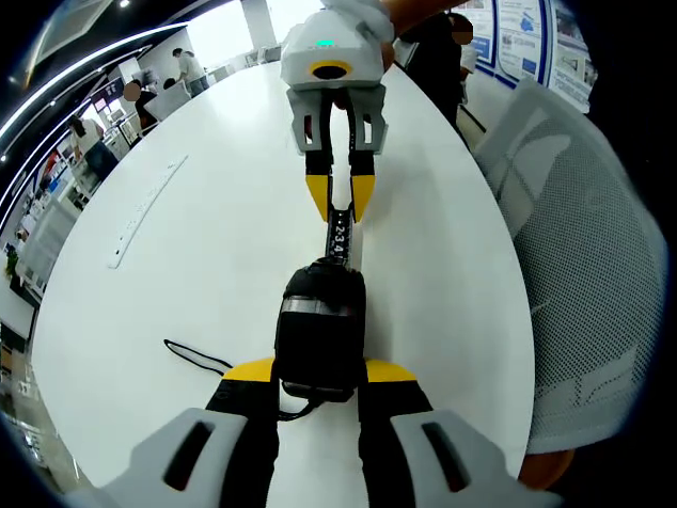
The camera sees the black tape measure case at (319,330) at a depth of 10 cm.
The spot at pixel (306,274) and the black tape measure case at (319,330) are 3 cm apart.
The Euclidean distance from the spot at pixel (142,215) to the white table at (211,243) measures 23 cm.
The white table at (211,243) sits 24 cm from the camera.
